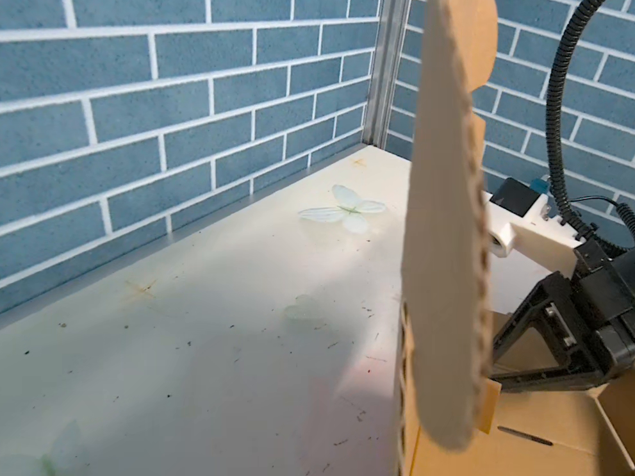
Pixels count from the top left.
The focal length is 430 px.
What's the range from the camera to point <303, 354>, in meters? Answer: 0.347 meters.
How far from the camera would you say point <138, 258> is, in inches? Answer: 16.8 inches.
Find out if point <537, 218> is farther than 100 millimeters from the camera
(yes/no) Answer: Yes.
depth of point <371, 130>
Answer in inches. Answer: 29.7 inches.
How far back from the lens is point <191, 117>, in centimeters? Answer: 46.2 centimeters.
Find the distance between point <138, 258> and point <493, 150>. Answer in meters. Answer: 0.529 meters.
